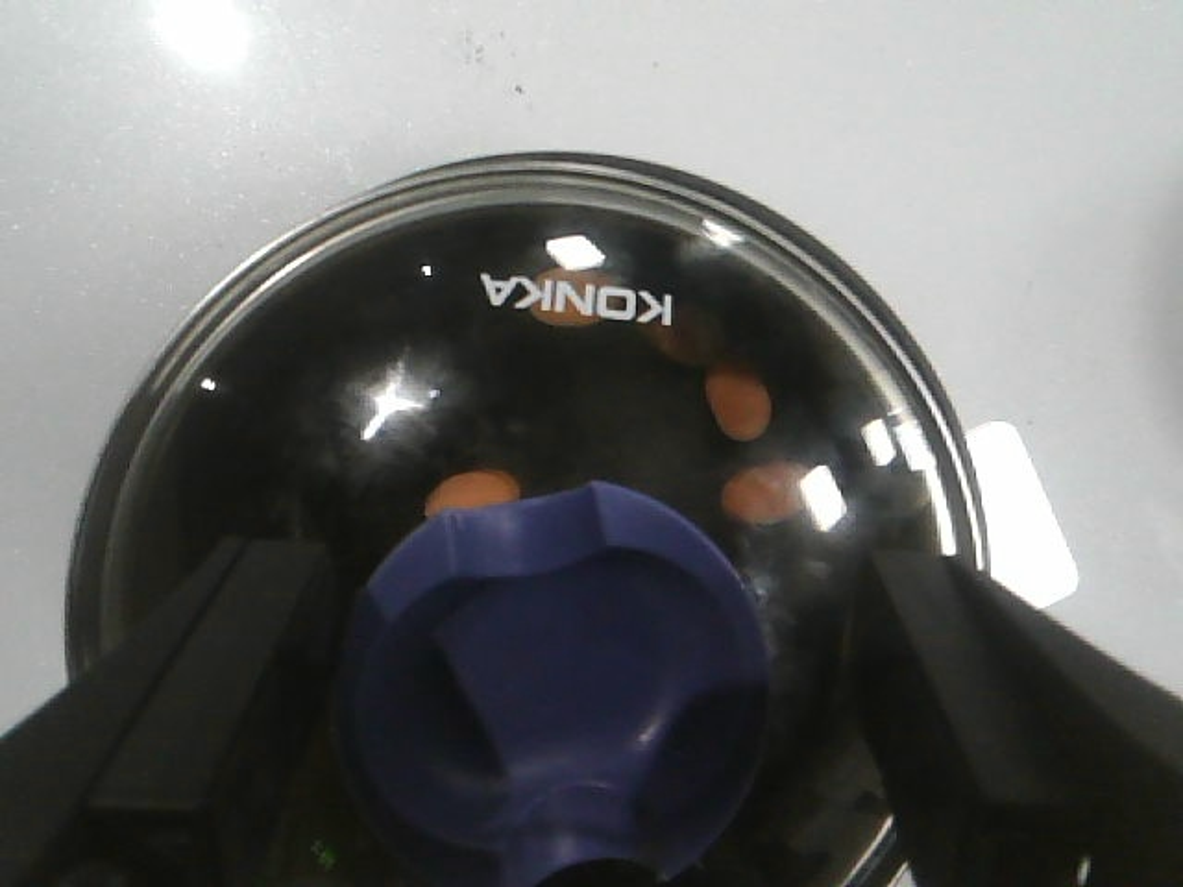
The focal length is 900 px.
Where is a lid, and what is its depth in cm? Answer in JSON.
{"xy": [557, 298], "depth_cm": 16.7}
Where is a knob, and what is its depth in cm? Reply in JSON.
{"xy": [557, 686], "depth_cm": 9.4}
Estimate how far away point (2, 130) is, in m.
0.26
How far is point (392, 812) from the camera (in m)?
0.09
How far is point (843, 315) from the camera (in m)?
0.17
